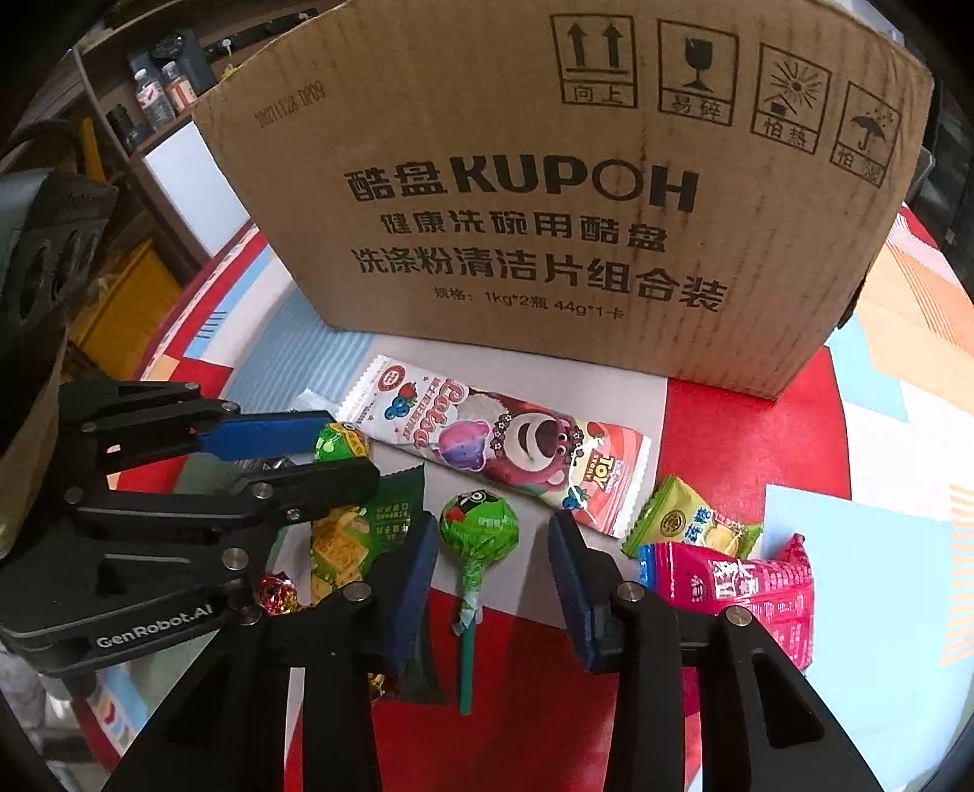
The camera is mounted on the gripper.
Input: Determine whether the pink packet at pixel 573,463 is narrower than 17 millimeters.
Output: No
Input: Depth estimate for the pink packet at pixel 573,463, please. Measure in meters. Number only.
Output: 0.125
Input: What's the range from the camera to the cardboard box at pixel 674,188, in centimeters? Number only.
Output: 7.0
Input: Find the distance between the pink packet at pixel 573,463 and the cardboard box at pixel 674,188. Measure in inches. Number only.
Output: 3.6
